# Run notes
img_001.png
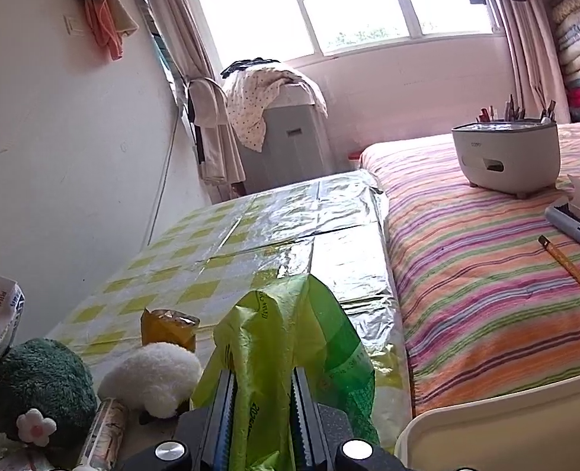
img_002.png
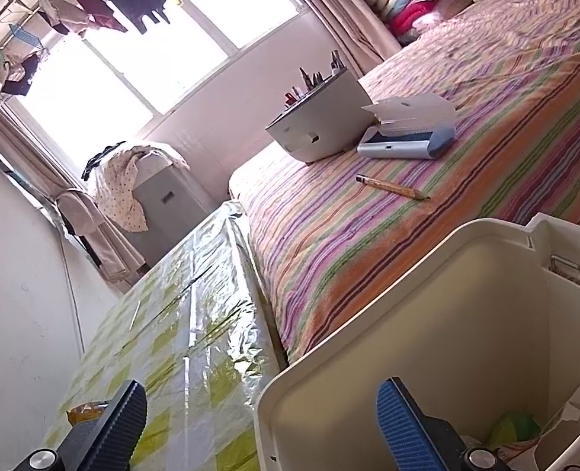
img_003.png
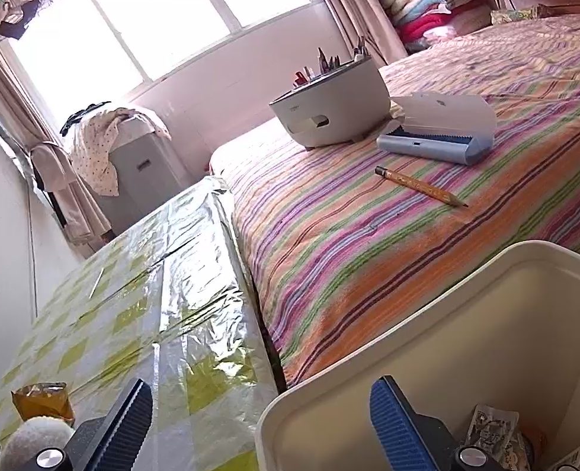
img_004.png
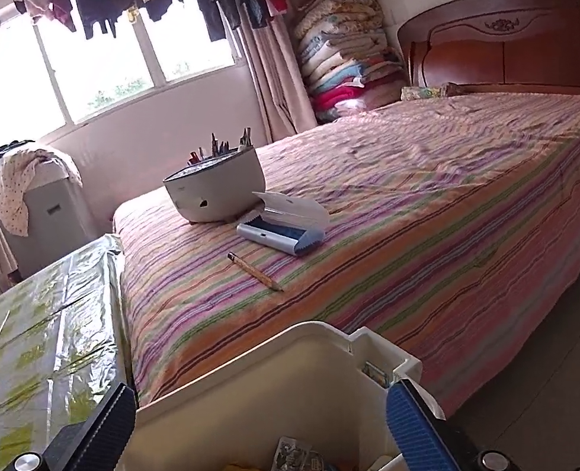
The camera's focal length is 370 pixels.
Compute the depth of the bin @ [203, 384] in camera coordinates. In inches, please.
About 10.9 in
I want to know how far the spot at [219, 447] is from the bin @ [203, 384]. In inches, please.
About 2.7 in
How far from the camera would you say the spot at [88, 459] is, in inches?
About 2.6 in
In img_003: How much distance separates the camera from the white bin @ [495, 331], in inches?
About 7.7 in
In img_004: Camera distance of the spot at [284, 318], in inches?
About 14.7 in
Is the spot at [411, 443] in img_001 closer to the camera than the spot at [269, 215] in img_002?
Yes
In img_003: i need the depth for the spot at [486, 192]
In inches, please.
About 11.1 in
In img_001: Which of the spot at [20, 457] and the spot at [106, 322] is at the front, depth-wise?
The spot at [20, 457]
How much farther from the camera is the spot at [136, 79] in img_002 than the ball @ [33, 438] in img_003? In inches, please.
88.5 in
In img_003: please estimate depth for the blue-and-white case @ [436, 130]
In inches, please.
About 15.3 in
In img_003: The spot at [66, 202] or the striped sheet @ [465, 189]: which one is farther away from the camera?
The spot at [66, 202]
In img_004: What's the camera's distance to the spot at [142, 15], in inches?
About 91.9 in
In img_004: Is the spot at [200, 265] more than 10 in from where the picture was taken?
Yes
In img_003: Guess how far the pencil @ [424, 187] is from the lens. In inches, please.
About 12.6 in
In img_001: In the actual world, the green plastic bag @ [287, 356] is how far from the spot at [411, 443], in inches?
About 5.2 in
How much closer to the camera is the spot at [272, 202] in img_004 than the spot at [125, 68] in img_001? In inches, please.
28.2 in
